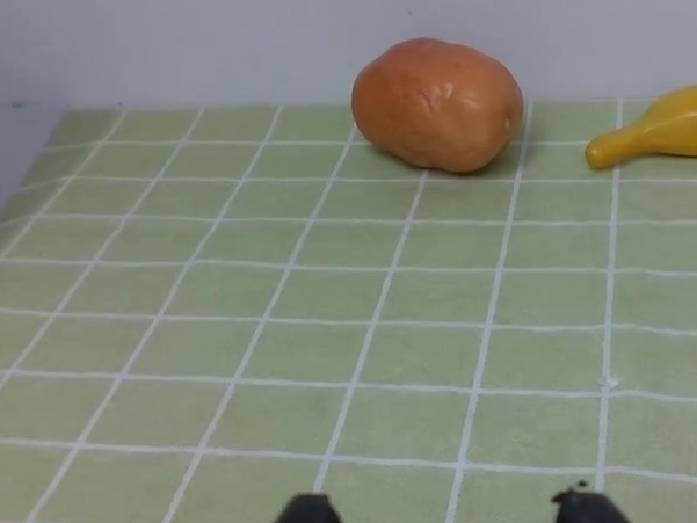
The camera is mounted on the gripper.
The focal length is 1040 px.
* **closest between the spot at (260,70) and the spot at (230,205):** the spot at (230,205)
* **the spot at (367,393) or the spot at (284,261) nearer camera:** the spot at (367,393)
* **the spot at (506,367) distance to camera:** 39 cm
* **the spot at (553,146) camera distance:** 52 cm
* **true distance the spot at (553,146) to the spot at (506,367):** 17 cm
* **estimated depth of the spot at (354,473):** 35 cm
